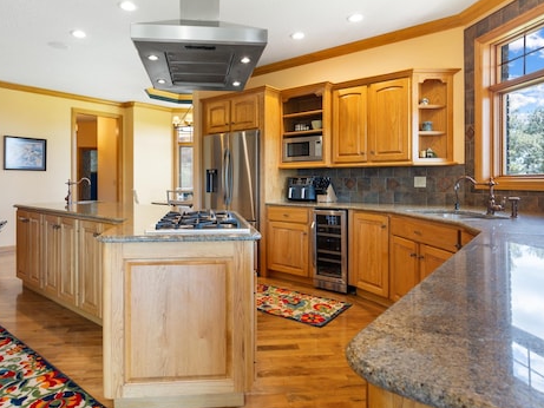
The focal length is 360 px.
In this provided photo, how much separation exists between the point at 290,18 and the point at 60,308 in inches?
132

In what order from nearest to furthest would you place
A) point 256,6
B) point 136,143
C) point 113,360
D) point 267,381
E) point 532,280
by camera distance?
point 532,280 → point 113,360 → point 267,381 → point 256,6 → point 136,143

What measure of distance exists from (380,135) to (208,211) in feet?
6.55

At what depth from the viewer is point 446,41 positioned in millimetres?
3519

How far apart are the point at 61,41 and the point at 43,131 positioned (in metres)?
2.41

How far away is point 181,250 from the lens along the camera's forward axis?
171cm

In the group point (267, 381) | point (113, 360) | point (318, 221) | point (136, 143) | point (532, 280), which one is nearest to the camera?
point (532, 280)

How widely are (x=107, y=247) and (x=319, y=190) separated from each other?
279 centimetres

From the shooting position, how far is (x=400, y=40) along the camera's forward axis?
373cm

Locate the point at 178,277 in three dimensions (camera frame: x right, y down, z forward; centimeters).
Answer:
(-46, 36, 172)

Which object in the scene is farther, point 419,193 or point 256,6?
point 419,193

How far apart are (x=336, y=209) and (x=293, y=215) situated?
0.50 m

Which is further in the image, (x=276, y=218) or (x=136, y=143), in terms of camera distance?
(x=136, y=143)

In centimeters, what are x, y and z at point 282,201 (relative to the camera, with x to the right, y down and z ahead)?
(11, -4, 428)

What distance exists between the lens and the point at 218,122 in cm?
442

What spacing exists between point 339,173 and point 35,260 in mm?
3270

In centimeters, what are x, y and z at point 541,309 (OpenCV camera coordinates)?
(49, 19, 72)

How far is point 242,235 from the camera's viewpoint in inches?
68.0

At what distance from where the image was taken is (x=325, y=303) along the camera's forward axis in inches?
130

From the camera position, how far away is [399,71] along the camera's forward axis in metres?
3.47

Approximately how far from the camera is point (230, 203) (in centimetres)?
422

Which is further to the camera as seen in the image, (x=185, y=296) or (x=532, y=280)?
(x=185, y=296)

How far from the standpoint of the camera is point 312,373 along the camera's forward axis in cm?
214
